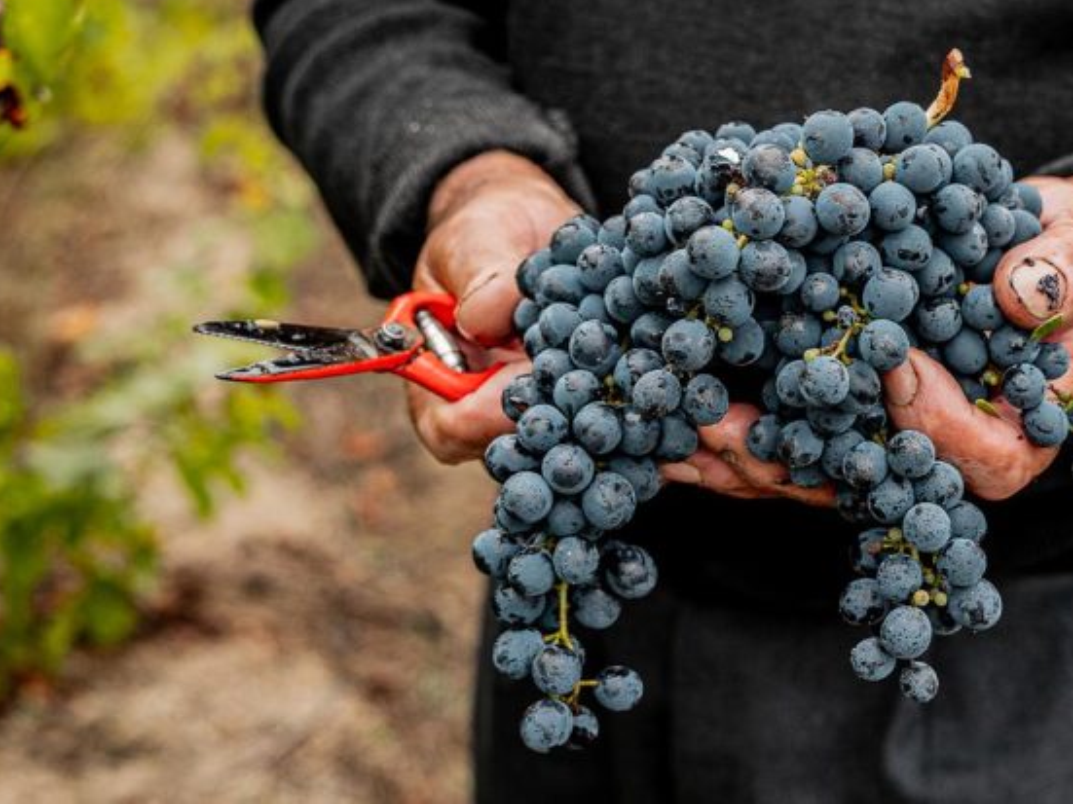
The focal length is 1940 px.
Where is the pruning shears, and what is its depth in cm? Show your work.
Position in the image: (363, 349)
Edges: (191, 329), (499, 366)
Size in pixels = √((499 - 191)² + (366 - 329)²) = 310 px
Actual size ≈ 11.5 cm
Distance = focal length × actual size / size in pixels = 1940 × 11.5 / 310 = 72.0 cm
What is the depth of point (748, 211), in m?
0.609
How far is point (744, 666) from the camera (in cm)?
86.4
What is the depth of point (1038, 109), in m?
0.831
